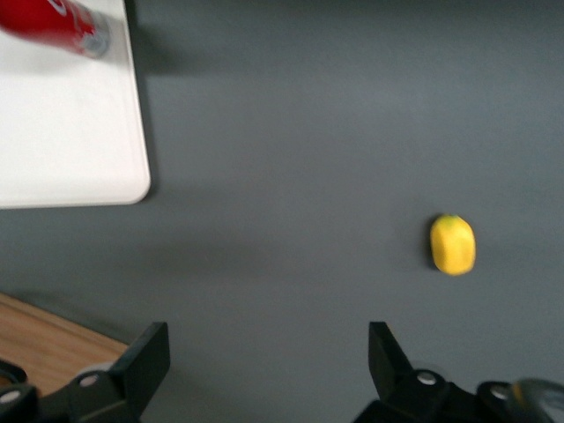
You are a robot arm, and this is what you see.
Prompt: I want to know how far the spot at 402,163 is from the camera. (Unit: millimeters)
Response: Approx. 432 millimetres

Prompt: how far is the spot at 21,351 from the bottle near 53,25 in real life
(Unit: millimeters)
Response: Approx. 381 millimetres

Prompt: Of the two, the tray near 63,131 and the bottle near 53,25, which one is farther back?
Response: The tray

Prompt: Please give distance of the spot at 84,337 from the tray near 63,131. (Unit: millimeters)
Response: Approx. 283 millimetres

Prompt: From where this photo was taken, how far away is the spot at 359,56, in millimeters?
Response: Approx. 396 millimetres

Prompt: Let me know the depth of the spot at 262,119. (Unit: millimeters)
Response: Approx. 414 millimetres

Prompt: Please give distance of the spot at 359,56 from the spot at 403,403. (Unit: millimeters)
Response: Approx. 393 millimetres

